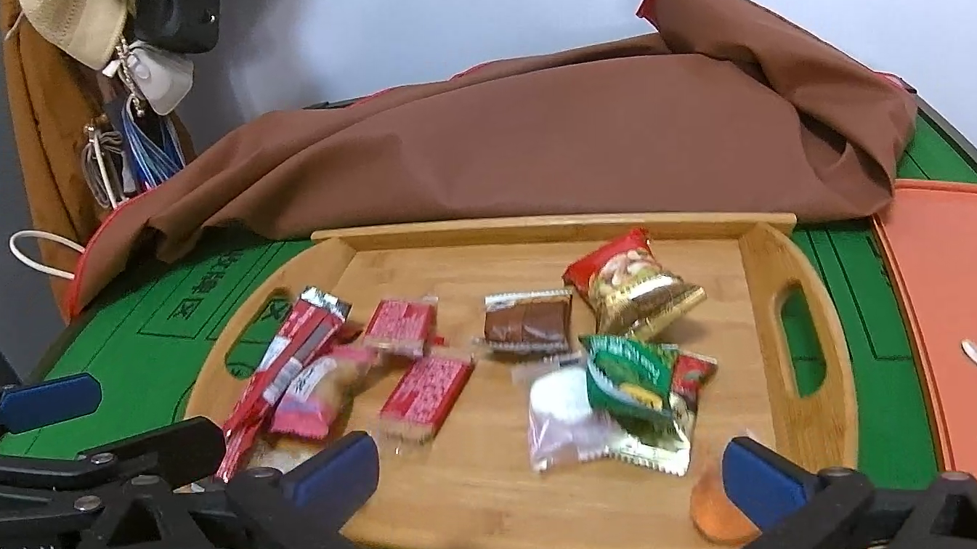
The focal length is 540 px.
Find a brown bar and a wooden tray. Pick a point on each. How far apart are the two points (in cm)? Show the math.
Brown bar: at (528, 324), depth ~ 29.8 cm
Wooden tray: at (767, 286), depth ~ 31.0 cm
Difference in the image plane ~ 14.4 cm
Depth difference = 31.0 - 29.8 = 1.2 cm
Distance = sqrt(difference in the image plane**2 + depth difference**2) = sqrt(14.4**2 + 1.2**2) = 14.4 cm
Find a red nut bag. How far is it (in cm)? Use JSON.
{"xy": [630, 280], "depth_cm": 28.6}
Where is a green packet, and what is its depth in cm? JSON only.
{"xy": [630, 382], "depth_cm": 22.6}
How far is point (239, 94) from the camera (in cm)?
98.6
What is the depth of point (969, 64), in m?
0.672
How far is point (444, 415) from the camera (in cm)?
27.4
